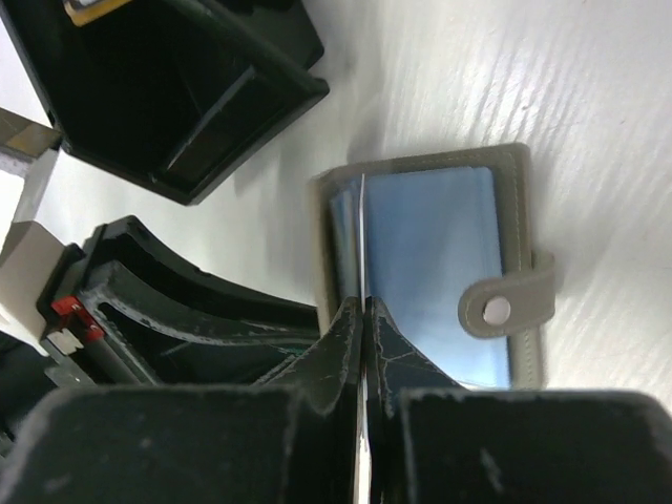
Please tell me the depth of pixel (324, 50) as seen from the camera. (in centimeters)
20.7 centimeters
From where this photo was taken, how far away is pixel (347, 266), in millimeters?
168 millimeters
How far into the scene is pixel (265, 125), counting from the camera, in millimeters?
200 millimeters
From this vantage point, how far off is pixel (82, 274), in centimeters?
17.1 centimeters
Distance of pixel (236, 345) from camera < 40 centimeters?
yes
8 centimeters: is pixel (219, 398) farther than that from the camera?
no
